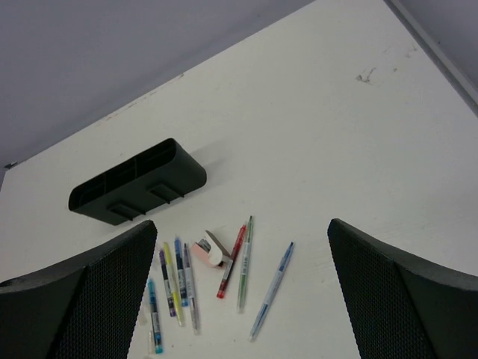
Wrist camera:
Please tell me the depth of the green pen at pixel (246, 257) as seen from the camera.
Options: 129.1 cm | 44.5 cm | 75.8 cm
44.5 cm
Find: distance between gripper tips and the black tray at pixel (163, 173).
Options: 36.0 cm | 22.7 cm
36.0 cm
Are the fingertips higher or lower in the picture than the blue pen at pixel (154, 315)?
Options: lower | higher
higher
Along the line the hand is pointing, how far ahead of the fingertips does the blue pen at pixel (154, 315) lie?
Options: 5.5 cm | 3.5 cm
5.5 cm
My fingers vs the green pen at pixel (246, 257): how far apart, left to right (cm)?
Right by 0.4 cm.
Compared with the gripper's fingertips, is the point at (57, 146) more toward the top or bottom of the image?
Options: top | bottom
top
